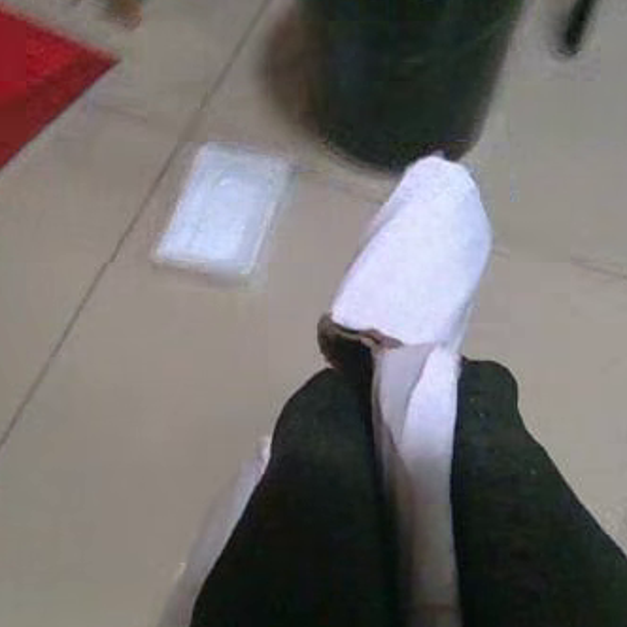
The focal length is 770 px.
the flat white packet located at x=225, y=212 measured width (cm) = 11
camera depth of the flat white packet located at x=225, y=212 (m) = 0.85
